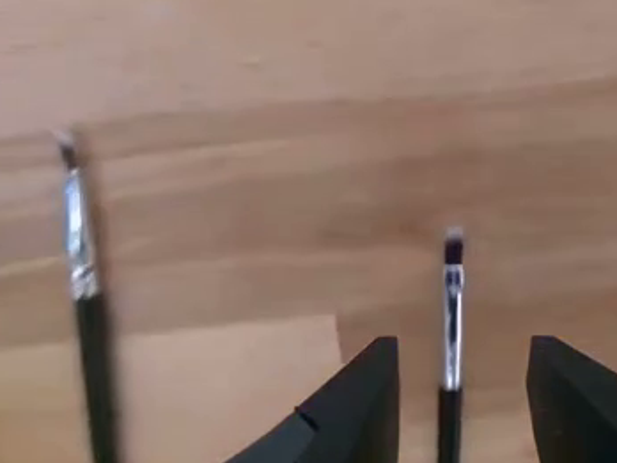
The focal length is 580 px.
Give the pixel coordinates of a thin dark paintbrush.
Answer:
[451, 337]

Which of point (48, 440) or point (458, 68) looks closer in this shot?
point (458, 68)

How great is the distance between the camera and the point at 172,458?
0.531 ft

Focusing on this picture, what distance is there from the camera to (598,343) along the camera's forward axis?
13.5 cm

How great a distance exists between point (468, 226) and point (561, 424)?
0.215ft

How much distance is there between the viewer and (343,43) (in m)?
0.136

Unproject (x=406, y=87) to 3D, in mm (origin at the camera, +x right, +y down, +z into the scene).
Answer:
(23, -34, 134)

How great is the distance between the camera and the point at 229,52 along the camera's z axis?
0.141m

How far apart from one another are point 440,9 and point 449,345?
81 mm

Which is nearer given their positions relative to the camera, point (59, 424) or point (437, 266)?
point (437, 266)

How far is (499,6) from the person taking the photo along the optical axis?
0.418 ft

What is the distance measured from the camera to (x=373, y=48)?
0.134 metres

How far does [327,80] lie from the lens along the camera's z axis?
0.451 ft

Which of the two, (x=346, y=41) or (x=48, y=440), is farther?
(x=48, y=440)

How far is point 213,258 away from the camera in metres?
0.150

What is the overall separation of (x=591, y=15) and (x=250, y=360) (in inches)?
4.66

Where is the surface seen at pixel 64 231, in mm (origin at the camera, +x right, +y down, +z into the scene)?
(-59, 0, 156)

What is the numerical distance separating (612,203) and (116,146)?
4.77 inches
